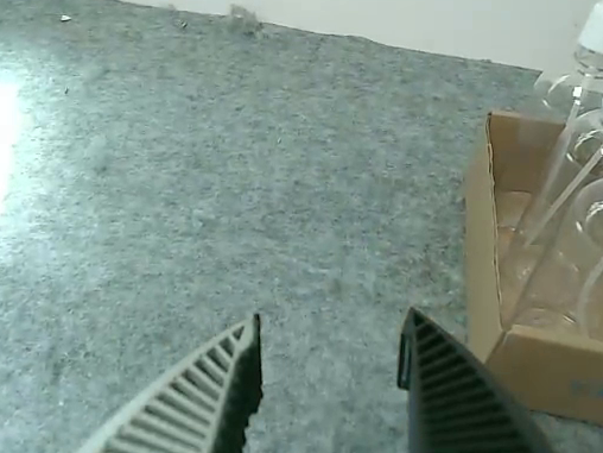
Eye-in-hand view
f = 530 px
* **the spot at pixel (x=383, y=0) depth estimate:** 413 mm
* **the spot at pixel (x=563, y=360) depth estimate:** 185 mm
* **the spot at pixel (x=259, y=42) depth estimate:** 345 mm
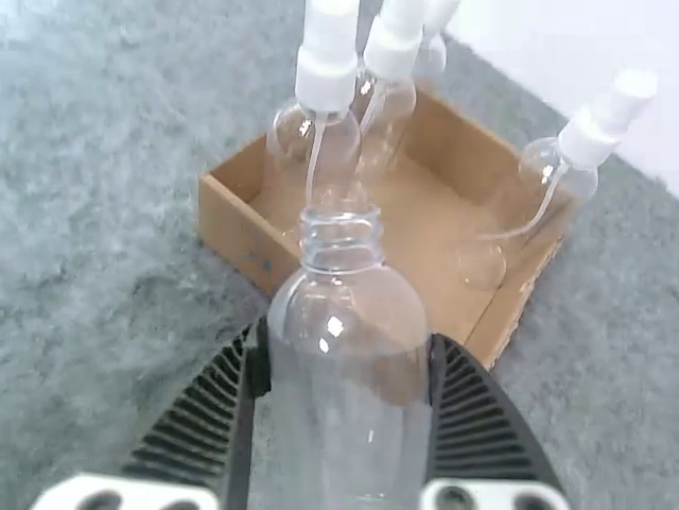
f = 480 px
* **the spot at pixel (x=236, y=470) depth estimate:** 87 mm
* **the spot at pixel (x=464, y=145) depth estimate:** 298 mm
* **the spot at pixel (x=91, y=91) depth estimate:** 313 mm
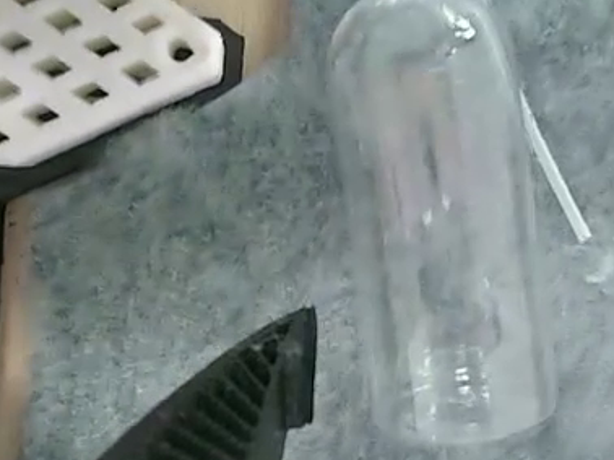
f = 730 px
* **the spot at pixel (x=156, y=376) depth estimate:** 184 mm
* **the spot at pixel (x=479, y=301) depth estimate:** 187 mm
* **the spot at pixel (x=164, y=262) depth estimate:** 183 mm
